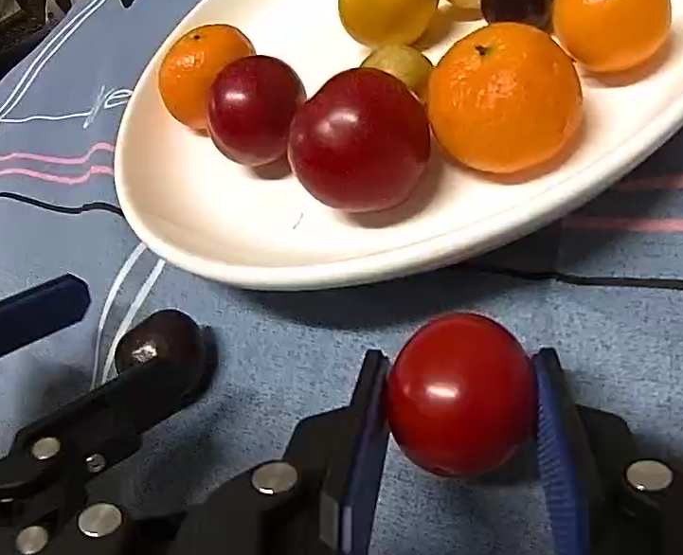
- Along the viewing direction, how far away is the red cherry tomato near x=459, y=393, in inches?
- 4.0 inches
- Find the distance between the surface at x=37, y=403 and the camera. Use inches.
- 8.6 inches
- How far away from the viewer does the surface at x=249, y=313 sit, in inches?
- 7.5 inches
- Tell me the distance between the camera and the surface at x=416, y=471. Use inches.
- 5.4 inches
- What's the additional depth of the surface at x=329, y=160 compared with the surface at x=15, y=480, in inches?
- 1.8 inches
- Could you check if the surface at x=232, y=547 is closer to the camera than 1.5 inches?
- no
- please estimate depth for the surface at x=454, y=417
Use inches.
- 4.0 inches
